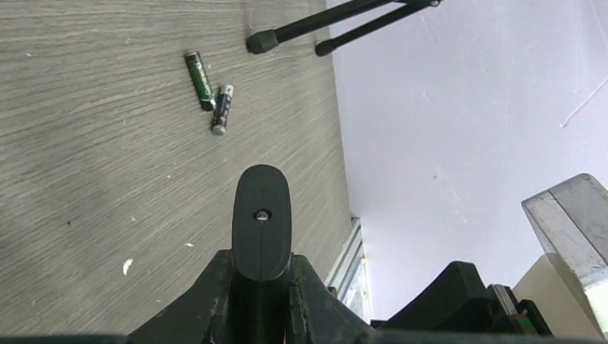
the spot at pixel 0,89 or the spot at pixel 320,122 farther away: the spot at pixel 320,122
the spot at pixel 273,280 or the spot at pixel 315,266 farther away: the spot at pixel 315,266
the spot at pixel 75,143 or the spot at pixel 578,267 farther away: the spot at pixel 75,143
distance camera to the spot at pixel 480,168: 0.724 m
